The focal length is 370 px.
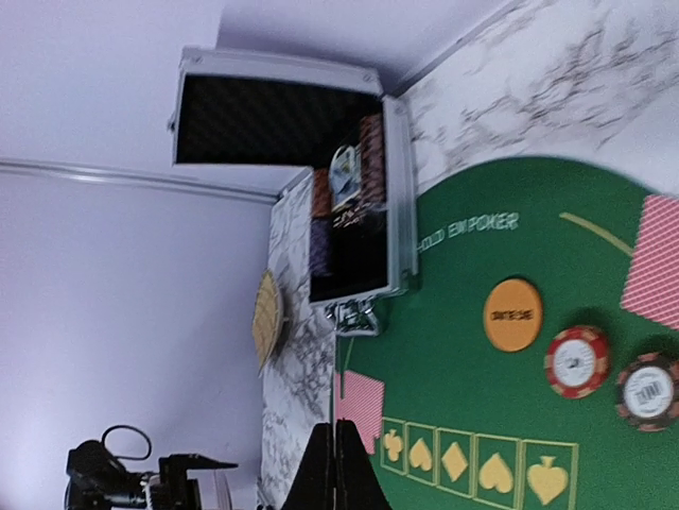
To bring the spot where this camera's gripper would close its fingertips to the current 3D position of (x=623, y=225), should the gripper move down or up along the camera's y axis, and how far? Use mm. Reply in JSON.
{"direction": "up", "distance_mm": 66}

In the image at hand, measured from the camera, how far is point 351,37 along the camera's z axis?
333 mm

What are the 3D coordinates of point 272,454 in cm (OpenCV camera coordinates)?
(-12.9, 44.2, 71.2)

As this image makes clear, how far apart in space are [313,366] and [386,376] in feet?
0.686

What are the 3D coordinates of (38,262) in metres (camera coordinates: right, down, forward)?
(-0.679, 0.026, 0.662)

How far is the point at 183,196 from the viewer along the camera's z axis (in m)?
0.822

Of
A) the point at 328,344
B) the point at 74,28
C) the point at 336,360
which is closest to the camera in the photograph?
the point at 74,28

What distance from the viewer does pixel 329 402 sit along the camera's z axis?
48.3cm

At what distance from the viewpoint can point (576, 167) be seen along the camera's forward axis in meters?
0.189

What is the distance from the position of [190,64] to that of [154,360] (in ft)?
2.272

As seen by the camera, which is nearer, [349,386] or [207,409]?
[349,386]

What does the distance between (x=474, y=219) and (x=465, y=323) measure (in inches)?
3.23

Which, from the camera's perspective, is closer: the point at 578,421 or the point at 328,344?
the point at 578,421

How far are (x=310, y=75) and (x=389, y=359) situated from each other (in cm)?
29.2

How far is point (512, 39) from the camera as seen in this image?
23.8 cm

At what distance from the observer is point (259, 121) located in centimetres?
39.4

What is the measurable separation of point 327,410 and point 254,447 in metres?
0.474

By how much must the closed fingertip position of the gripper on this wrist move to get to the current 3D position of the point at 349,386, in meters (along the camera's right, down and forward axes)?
(0.022, 0.112, 0.334)

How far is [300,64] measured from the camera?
322 millimetres

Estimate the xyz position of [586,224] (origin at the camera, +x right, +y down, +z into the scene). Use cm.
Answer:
(15.2, -1.6, 18.1)

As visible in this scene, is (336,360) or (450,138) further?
(336,360)

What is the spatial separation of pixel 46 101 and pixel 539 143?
627mm

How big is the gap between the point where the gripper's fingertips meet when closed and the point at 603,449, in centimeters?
17.2

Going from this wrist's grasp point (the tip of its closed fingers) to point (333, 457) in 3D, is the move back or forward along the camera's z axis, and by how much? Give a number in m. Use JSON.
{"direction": "back", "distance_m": 0.020}

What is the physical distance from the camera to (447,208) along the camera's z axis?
0.999 feet

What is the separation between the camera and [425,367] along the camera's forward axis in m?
0.306

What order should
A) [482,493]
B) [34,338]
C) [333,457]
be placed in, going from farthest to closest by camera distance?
[34,338], [482,493], [333,457]
